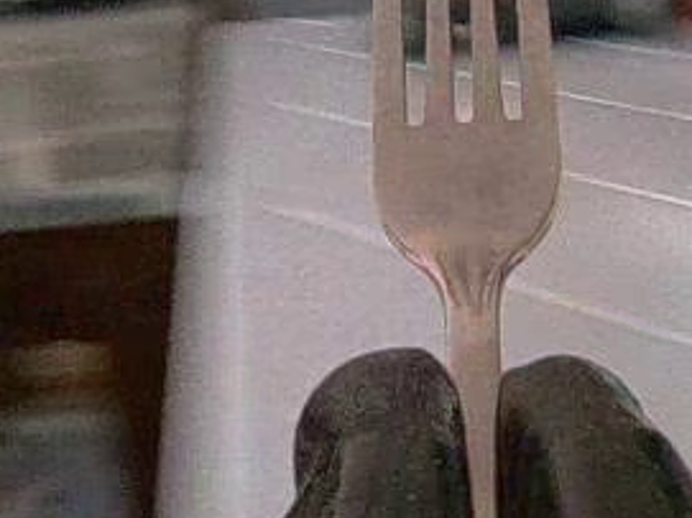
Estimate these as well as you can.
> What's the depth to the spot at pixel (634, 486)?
It's 7.2 cm away.
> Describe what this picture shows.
Two dark gripper fingers hold a metal fork upright in front of a pale surface with thin light lines across it, with a blurry background to the left.
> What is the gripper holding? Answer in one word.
Fork
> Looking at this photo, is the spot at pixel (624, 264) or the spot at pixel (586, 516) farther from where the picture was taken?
It's the spot at pixel (624, 264).
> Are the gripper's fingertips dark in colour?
Yes, the gripper's fingertips are dark.
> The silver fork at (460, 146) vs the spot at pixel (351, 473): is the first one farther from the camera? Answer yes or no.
yes
